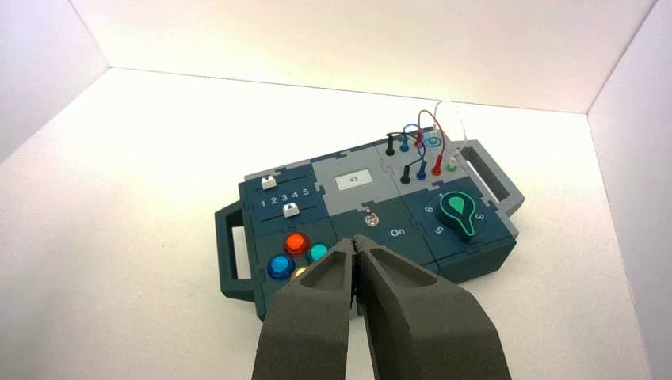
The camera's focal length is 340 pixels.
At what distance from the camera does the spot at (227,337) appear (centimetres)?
43 cm
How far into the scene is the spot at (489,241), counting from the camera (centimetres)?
41 cm
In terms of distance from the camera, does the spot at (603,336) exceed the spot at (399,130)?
No
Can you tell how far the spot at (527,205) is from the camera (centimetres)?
53 cm
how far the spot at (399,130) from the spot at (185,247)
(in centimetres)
43 cm
